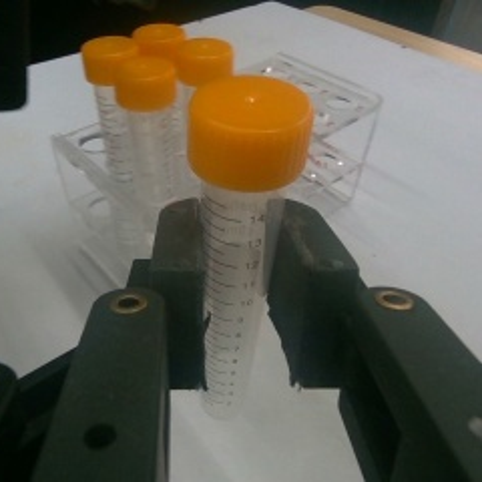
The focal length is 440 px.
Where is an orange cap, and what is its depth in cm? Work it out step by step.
Location: (250, 109)
Edges: (189, 134), (310, 134)
Size in pixels = 310 - 189 = 121 px
Actual size: about 1.7 cm
Distance = focal length * actual size / size in pixels = 440 * 1.7 / 121 = 6.2 cm
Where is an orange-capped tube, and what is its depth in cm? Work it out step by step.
Location: (159, 37)
Edges: (135, 42), (183, 42)
Size in pixels = 183 - 135 = 48 px
Actual size: about 1.8 cm
Distance = focal length * actual size / size in pixels = 440 * 1.8 / 48 = 16.5 cm
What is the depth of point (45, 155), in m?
0.321
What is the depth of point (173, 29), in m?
0.169
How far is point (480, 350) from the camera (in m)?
0.205
